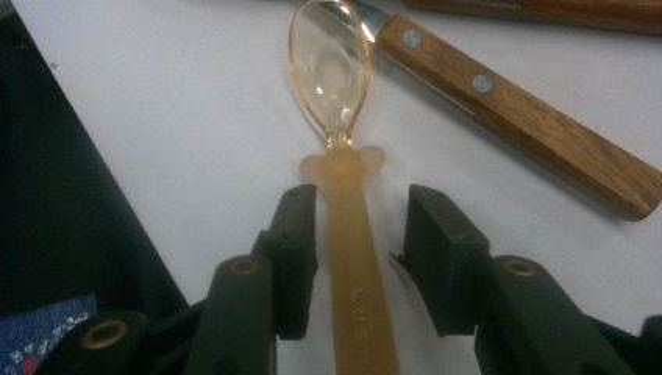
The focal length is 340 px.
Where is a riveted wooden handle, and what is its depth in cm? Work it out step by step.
Pixel: (517, 110)
Edges: (505, 139), (532, 95)
Apparent span = √((532 − 505)² + (139 − 95)²) = 52 px
True span ≈ 1.5 cm
Depth = focal length × true span ÷ apparent span = 340 × 1.5 ÷ 52 = 9.8 cm
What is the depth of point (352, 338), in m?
0.075
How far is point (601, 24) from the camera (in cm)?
11.3
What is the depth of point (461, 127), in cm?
11.7
